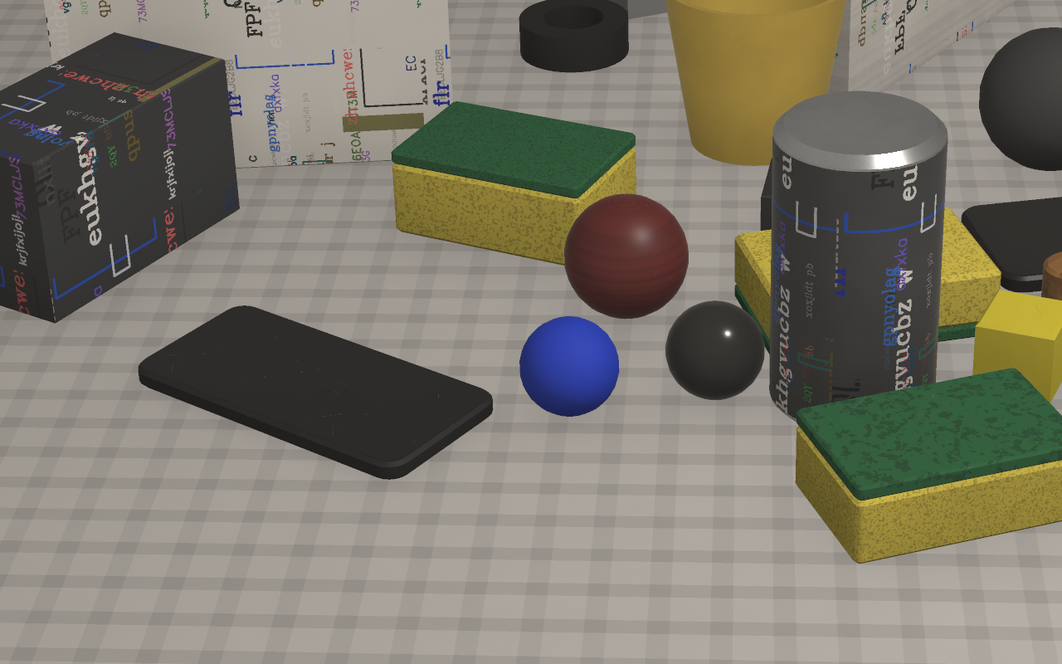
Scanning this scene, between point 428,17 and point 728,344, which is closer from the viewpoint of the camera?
point 728,344

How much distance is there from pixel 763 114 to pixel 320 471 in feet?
1.055

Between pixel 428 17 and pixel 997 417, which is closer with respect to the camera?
pixel 997 417

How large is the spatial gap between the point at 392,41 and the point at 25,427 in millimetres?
284

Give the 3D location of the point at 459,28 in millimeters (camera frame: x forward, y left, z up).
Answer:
(1382, 39, 163)

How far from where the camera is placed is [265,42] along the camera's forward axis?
120.7 cm

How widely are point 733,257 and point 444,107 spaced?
17.4cm

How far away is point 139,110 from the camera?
1.120 metres

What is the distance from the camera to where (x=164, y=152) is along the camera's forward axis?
1.142 m

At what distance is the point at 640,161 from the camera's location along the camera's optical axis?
48.44 inches

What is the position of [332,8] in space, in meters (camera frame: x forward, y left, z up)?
(1.200, 0.093, 0.151)

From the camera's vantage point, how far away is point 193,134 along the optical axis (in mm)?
1156

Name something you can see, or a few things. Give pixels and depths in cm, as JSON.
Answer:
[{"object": "ball", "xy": [625, 256], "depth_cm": 106.2}]

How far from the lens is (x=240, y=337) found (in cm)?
107.6

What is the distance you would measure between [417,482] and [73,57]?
305 mm

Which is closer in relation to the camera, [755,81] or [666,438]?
[666,438]

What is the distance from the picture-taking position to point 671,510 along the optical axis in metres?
0.965

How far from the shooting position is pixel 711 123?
1.216 meters
